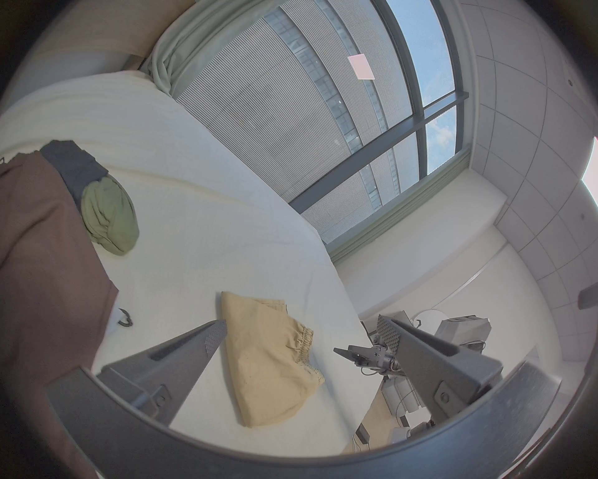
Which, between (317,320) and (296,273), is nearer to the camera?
(317,320)

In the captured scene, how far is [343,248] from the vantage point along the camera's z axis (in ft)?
6.551

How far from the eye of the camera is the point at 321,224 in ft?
5.924

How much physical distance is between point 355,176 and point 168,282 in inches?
63.96

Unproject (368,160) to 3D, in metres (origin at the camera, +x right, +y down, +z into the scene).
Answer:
(0.627, -0.720, 1.303)

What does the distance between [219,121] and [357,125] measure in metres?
1.085

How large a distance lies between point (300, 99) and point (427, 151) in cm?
166.1

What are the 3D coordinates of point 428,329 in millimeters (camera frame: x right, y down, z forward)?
(1897, 1301, 1769)

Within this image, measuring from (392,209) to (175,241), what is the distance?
2034 millimetres

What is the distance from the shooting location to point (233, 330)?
0.836 ft

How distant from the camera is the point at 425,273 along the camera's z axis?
166.2 centimetres

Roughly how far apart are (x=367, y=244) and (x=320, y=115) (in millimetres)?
1684

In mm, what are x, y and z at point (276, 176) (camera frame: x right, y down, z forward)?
(-194, -547, 1327)

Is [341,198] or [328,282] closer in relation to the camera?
[328,282]

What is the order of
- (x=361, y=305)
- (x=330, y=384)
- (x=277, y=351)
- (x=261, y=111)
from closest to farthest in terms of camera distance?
(x=277, y=351) < (x=330, y=384) < (x=261, y=111) < (x=361, y=305)

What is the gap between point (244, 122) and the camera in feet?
3.020

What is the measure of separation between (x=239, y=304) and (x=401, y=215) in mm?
2216

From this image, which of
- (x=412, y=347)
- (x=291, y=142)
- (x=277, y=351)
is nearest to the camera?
(x=412, y=347)

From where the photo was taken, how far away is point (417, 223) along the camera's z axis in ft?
6.160

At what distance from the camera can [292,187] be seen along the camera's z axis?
146.2 cm

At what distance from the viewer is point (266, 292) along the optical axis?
43.9cm

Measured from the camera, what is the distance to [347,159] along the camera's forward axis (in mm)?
1388
